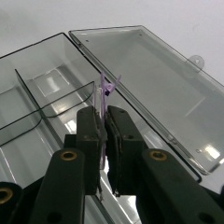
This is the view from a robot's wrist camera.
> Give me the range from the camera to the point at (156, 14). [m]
Roughly 0.314 meters from the viewpoint.
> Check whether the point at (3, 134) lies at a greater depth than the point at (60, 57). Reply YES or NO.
NO
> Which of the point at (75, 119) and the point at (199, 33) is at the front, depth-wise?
The point at (75, 119) sits closer.
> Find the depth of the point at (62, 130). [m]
It's 0.192 meters away.
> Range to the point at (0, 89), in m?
Roughly 0.204 meters from the viewpoint.
